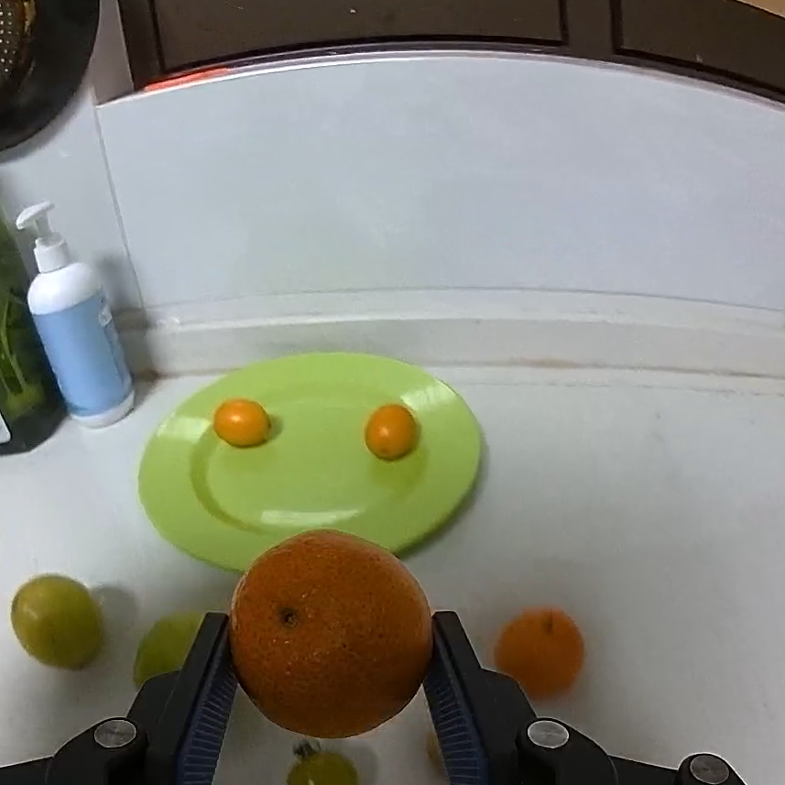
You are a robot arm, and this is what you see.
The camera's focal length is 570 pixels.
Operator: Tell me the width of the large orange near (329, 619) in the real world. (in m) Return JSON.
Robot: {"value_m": 0.039}
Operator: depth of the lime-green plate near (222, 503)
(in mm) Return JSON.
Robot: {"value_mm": 351}
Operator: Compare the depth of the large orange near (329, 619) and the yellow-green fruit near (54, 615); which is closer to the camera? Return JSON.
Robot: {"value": "large orange"}
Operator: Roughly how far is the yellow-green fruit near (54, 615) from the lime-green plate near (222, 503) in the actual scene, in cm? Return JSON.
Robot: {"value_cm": 13.3}
